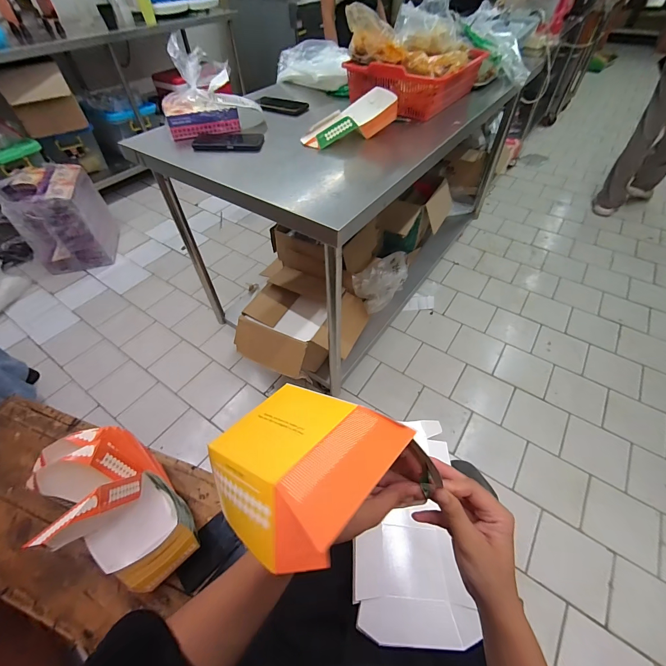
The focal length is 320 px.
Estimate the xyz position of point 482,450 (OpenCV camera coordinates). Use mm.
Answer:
(540, 424, 1174)

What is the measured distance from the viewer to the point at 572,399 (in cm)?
131.4

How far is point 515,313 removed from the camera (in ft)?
5.36

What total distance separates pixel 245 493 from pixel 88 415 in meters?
1.41

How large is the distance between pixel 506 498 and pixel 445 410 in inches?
13.33

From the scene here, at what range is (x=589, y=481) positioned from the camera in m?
1.10

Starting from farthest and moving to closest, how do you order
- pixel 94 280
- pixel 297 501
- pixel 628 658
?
pixel 94 280 > pixel 628 658 > pixel 297 501

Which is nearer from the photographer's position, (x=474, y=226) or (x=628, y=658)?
(x=628, y=658)

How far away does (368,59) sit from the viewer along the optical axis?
929mm

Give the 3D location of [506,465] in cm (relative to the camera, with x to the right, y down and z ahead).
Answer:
(60.5, 46.4, 113.2)

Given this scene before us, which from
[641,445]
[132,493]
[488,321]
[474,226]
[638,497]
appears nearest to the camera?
[132,493]

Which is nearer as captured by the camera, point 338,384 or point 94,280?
point 338,384

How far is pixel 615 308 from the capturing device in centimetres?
162.3

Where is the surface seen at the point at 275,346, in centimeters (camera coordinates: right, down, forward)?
(-19.1, 4.4, 107.7)

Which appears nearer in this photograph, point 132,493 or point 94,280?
point 132,493

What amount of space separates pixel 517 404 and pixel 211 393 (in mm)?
1245

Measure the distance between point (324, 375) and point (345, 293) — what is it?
31.2cm

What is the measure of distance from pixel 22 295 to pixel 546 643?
2.65 m

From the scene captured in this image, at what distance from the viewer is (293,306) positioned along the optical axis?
3.887 ft

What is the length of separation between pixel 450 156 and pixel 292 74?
3.910 feet

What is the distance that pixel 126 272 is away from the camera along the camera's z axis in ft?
6.19

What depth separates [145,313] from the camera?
1.69 m

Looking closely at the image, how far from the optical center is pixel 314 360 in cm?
109.9
